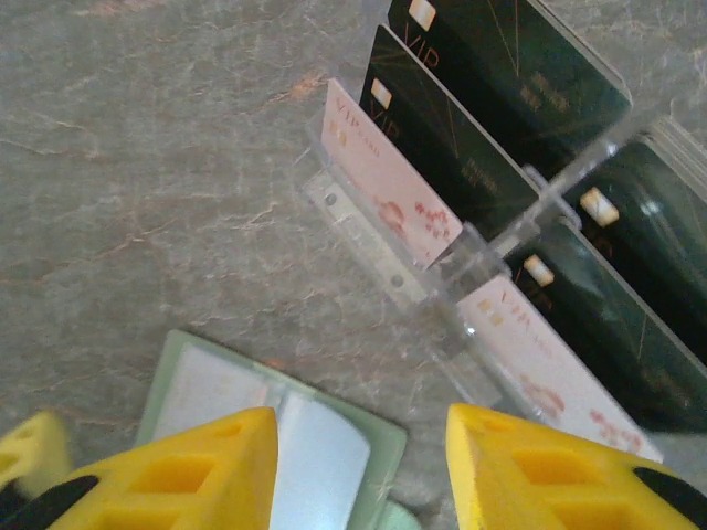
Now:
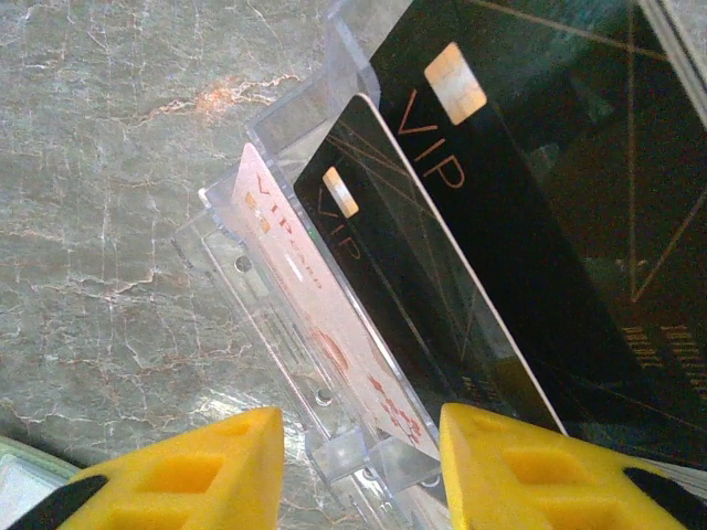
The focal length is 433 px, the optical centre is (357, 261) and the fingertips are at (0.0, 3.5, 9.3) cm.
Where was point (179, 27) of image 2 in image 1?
[277, 51]
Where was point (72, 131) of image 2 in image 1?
[217, 126]
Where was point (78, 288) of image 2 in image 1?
[225, 225]
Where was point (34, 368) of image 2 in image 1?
[199, 285]
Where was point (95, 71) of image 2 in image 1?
[230, 88]
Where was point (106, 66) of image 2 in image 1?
[236, 84]
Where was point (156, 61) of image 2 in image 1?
[264, 73]
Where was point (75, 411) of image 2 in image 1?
[227, 311]
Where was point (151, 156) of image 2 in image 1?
[266, 130]
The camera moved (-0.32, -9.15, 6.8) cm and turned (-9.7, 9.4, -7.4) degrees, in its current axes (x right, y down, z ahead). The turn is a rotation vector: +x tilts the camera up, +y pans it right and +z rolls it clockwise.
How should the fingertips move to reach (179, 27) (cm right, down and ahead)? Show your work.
In image 1: (277, 51)
Lens distortion: small
Corrected for the turn = (277, 51) rotated by (9.7, -9.4, 7.4) degrees = (225, -76)
Parallax in y = -76 - 27 = -103 px
Pixels from centre = -76 - 261 = -337 px
Depth = (focal length * move down - pixels from centre * move ahead) / parallax = (433 * (-9.15) - (-337) * 6.8) / (-103) = (-3961.95 - (-2291.6)) / (-103) = -1670.35 / (-103) = 16.2 cm
Right of the camera ≈ -6.8 cm
Down from the camera ≈ -8.9 cm
Offset = (right, down, depth) - fingertips = (-6.8, -8.9, 16.2) - (0.0, 3.5, 9.3) = (-6.8, -12.4, 6.9) cm
Would the fingertips close on that exact spot? no
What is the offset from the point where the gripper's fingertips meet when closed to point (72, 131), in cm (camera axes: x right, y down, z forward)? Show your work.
In image 1: (217, 126)
Lens distortion: small
Corrected for the turn = (217, 126) rotated by (9.7, -9.4, 7.4) degrees = (146, 2)
Parallax in y = 2 - 131 = -129 px
Pixels from centre = 2 - 261 = -259 px
Depth = (focal length * move down - pixels from centre * move ahead) / parallax = (433 * (-9.15) - (-259) * 6.8) / (-129) = (-3961.95 - (-1761.2)) / (-129) = -2200.75 / (-129) = 17.1 cm
Right of the camera ≈ -11.4 cm
Down from the camera ≈ -5.2 cm
Offset = (right, down, depth) - fingertips = (-11.4, -5.2, 17.1) - (0.0, 3.5, 9.3) = (-11.4, -8.7, 7.8) cm
Would the fingertips close on that exact spot? no
